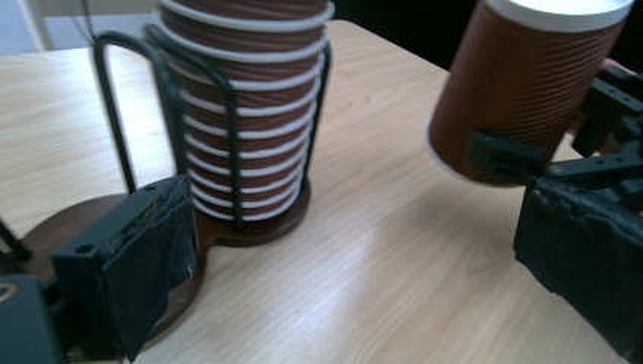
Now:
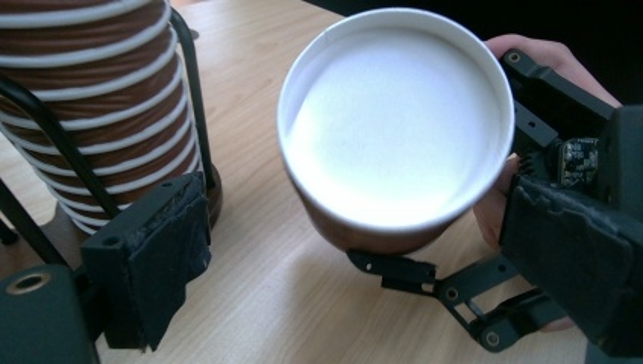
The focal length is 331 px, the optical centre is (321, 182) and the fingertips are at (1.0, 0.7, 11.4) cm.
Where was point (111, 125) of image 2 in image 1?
[265, 116]
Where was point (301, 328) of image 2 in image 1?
[378, 332]
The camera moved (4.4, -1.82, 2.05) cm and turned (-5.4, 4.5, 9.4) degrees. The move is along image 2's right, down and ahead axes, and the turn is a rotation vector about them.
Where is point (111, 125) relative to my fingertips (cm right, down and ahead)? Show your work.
Same point in image 1: (265, 116)
Lens distortion: small
Without the rotation = (265, 116) rotated by (5.4, -4.5, -9.4) degrees = (223, 94)
Shift in x = 223 − 111 = 112 px
Pixels from centre = 223 − 321 = -98 px
Depth = (focal length × move right − pixels from centre × move ahead) ÷ shift = (331 × 4.4 − (-98) × 2.05) ÷ 112 = (1456.4 − (-200.9)) ÷ 112 = 1657.3 ÷ 112 = 14.8 cm
Right of the camera = (x − centre x) × depth ÷ focal length = (111 − 321) × 14.8 ÷ 331 = -9.4 cm
Down from the camera = (y − centre y) × depth ÷ focal length = (125 − 182) × 14.8 ÷ 331 = -2.5 cm
Offset = (right, down, depth) − fingertips = (-9.4, -2.5, 14.8) − (1.0, 0.7, 11.4) = (-10.4, -3.2, 3.4) cm
Is that point where the fingertips would close? no
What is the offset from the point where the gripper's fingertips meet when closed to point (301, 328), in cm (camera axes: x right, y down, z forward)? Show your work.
Same point in image 1: (378, 332)
Lens distortion: small
Without the rotation = (378, 332) rotated by (5.4, -4.5, -9.4) degrees = (370, 286)
Shift in x = 370 − 301 = 69 px
Pixels from centre = 370 − 321 = 49 px
Depth = (focal length × move right − pixels from centre × move ahead) ÷ shift = (331 × 4.4 − 49 × 2.05) ÷ 69 = (1456.4 − 100.45) ÷ 69 = 1355.95 ÷ 69 = 19.7 cm
Right of the camera = (x − centre x) × depth ÷ focal length = (301 − 321) × 19.7 ÷ 331 = -1.2 cm
Down from the camera = (y − centre y) × depth ÷ focal length = (328 − 182) × 19.7 ÷ 331 = 8.7 cm
Offset = (right, down, depth) − fingertips = (-1.2, 8.7, 19.7) − (1.0, 0.7, 11.4) = (-2.2, 8.0, 8.3) cm
Is that point where the fingertips would close? no
